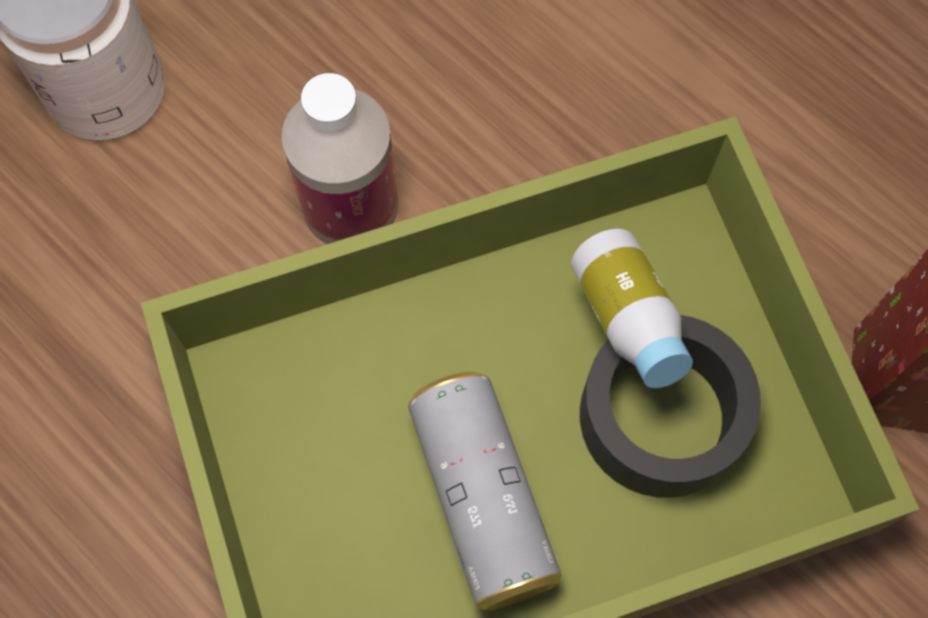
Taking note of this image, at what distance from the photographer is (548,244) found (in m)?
0.832

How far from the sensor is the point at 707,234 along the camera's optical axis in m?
0.834

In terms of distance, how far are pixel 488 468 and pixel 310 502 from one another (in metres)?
0.121

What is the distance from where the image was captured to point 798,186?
33.44 inches

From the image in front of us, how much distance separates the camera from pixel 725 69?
2.886 feet

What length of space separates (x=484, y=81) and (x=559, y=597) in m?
0.356

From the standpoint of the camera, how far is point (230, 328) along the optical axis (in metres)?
0.799

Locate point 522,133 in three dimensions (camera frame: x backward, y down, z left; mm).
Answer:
(-863, -120, -40)

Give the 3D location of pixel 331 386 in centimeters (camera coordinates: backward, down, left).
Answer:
(-79.9, 4.9, 8.4)

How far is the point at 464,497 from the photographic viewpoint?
725 millimetres

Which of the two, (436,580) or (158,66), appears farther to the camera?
(158,66)

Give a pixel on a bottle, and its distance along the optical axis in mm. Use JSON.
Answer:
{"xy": [632, 306], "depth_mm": 718}

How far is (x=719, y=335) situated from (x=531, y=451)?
13.6 centimetres

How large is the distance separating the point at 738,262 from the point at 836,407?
0.128 metres

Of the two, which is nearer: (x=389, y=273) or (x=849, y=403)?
(x=849, y=403)

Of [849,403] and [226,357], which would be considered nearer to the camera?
[849,403]

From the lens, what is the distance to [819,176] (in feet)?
2.795

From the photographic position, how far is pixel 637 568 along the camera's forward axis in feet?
2.496
